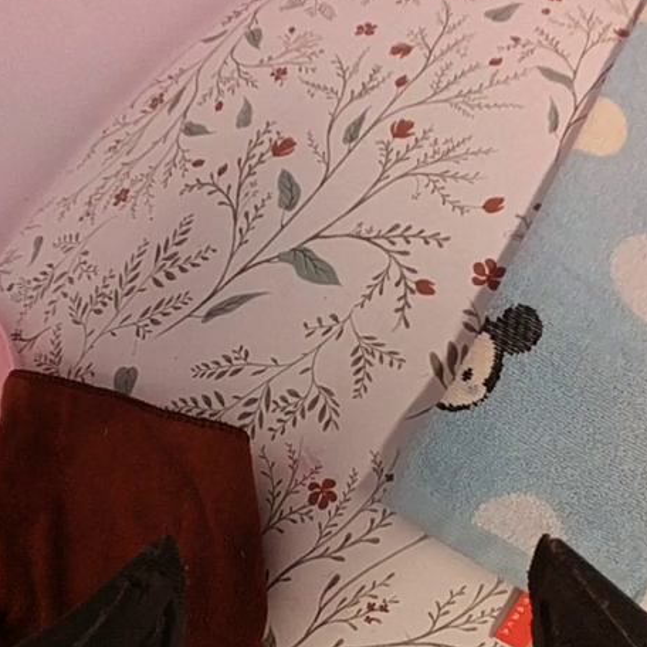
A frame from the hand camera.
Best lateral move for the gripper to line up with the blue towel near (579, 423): right.
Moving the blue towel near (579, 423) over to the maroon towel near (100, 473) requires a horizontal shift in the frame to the left.
